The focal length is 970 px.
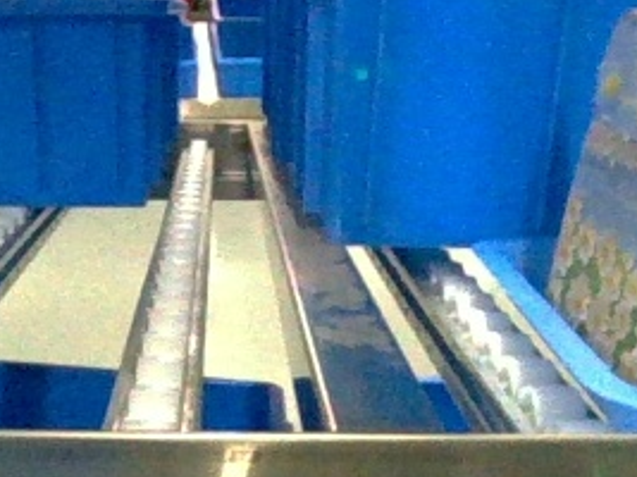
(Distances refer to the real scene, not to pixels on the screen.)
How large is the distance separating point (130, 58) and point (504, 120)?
33.7 cm

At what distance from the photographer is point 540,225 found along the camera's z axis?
0.57 m

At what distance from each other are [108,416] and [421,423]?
14.5 cm

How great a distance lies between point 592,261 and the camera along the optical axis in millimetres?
441

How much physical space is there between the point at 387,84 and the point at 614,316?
0.639 ft

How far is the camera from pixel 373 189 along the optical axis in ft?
1.83

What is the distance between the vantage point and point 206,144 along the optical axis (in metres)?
1.19

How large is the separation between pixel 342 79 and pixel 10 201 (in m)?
0.36

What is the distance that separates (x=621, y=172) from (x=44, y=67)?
1.601 feet

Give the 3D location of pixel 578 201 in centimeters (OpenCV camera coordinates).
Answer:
(12.0, -1.7, 46.8)

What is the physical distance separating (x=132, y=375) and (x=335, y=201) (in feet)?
0.57

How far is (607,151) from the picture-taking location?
0.45 m

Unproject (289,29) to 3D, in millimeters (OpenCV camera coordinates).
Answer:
(-24, -159, 744)

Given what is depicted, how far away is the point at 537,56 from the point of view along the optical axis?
545 millimetres

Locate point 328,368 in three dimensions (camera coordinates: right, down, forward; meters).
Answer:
(0.003, 0.050, 0.367)

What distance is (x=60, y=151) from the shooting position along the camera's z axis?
774mm

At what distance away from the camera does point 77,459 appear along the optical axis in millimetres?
299

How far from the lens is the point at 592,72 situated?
551mm
